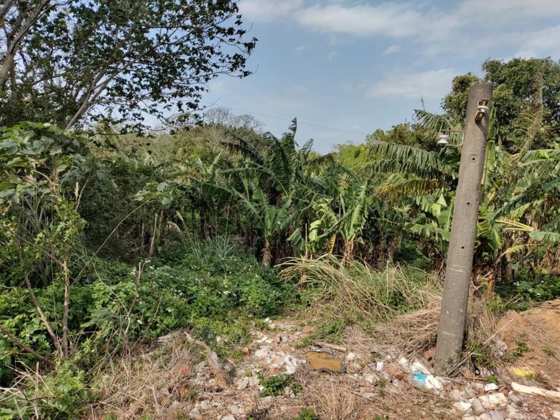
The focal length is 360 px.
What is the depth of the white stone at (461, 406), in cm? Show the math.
Endpoints: (454, 407), (471, 404)
Actual size ~ 17.1 cm
Size in pixels = sqrt((471 - 454)**2 + (407 - 404)**2) = 17 px
Depth = focal length * actual size / size in pixels = 360 * 17.1 / 17 = 362.1 cm
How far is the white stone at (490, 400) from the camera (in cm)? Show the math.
Endpoints: (480, 402), (506, 398)
Actual size ~ 25.8 cm
Size in pixels = sqrt((506 - 480)**2 + (402 - 398)**2) = 26 px
Depth = focal length * actual size / size in pixels = 360 * 25.8 / 26 = 357.2 cm
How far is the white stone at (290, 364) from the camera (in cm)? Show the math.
Endpoints: (289, 355), (292, 374)
Actual size ~ 22.8 cm
Size in pixels = sqrt((292 - 289)**2 + (374 - 355)**2) = 19 px
Depth = focal length * actual size / size in pixels = 360 * 22.8 / 19 = 432.0 cm
